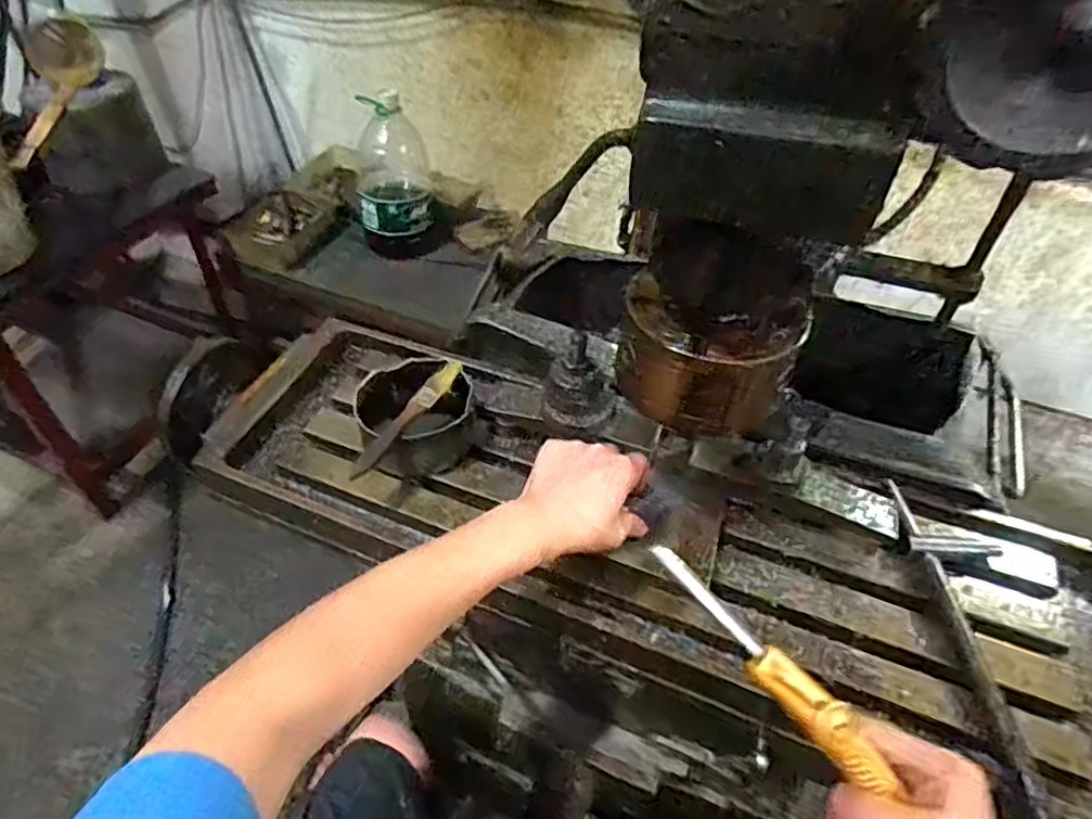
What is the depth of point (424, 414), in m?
0.585
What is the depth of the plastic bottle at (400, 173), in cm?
150.6
